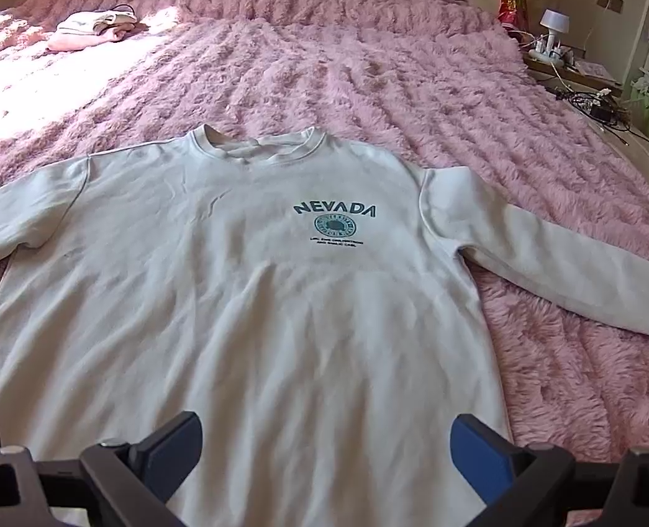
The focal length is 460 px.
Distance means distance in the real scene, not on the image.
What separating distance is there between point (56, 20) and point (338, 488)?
1851mm

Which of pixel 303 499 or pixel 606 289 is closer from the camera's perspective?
pixel 303 499

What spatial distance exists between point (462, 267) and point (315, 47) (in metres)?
0.96

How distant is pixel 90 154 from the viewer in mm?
599

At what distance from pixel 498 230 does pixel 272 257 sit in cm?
28.0

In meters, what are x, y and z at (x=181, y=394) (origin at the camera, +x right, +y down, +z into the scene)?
(-0.110, 0.099, 0.337)

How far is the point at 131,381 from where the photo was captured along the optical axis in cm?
33.5

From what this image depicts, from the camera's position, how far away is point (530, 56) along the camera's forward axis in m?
1.43

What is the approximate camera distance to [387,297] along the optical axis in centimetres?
44.7

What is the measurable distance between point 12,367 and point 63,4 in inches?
68.87

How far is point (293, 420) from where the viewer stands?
1.105 feet

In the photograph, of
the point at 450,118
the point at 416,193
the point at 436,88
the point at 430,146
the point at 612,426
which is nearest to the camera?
the point at 612,426

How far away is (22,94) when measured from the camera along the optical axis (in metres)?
0.86

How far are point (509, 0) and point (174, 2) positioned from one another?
1368 mm

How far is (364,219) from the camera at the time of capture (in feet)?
1.79

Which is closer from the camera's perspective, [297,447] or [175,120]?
[297,447]

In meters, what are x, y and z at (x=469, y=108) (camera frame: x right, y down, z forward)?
(0.305, -0.334, 0.922)

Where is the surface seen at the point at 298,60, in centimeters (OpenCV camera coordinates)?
(-6.4, -50.3, 107.6)

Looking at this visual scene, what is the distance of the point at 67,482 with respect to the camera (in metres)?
0.07

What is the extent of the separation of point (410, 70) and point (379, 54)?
0.14 meters

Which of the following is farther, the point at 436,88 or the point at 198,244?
the point at 436,88

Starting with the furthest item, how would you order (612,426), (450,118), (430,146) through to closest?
(450,118) → (430,146) → (612,426)

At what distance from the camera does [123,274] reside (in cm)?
41.8
